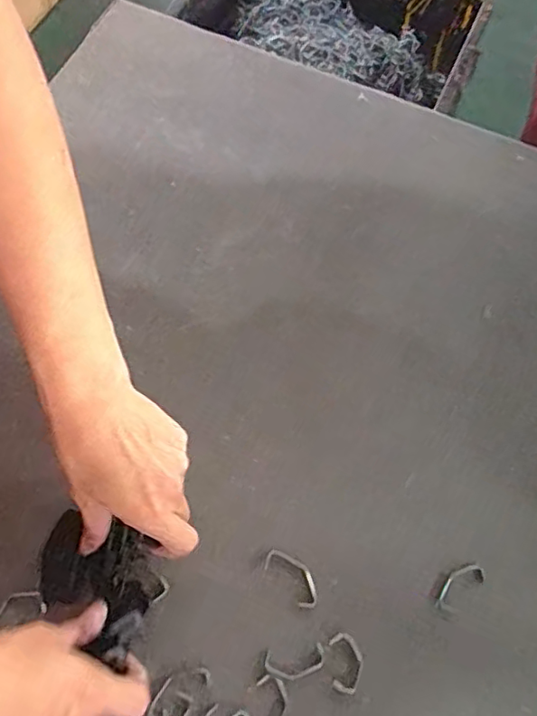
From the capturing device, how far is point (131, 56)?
544 mm

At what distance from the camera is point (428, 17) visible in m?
0.711

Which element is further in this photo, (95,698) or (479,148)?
(479,148)

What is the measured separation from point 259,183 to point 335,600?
33.7 cm

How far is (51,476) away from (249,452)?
5.60 inches

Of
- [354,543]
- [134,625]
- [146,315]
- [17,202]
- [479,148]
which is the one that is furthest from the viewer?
[479,148]

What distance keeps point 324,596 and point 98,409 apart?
0.193 m

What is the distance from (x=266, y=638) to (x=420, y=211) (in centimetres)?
35.3

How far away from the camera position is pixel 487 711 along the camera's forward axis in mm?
353

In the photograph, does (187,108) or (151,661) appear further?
(187,108)

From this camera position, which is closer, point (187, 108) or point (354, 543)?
point (354, 543)

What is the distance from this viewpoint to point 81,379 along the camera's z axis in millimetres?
309

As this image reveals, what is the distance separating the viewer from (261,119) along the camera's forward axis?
20.46 inches

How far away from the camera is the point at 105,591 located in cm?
37.6

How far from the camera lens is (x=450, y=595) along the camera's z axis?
0.374 meters

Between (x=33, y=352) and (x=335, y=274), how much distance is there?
0.830 feet

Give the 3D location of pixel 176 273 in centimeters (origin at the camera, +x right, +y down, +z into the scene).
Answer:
(-7.4, -6.8, 45.6)

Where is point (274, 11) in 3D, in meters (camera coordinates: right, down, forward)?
(0.007, -0.421, 0.692)

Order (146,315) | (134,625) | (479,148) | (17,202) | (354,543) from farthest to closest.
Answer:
1. (479,148)
2. (146,315)
3. (354,543)
4. (134,625)
5. (17,202)

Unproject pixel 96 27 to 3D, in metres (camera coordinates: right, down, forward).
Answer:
(-0.168, -0.322, 0.555)

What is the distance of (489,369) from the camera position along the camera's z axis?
425mm

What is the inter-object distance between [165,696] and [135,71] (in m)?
0.516

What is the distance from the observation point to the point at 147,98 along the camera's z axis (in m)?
0.521
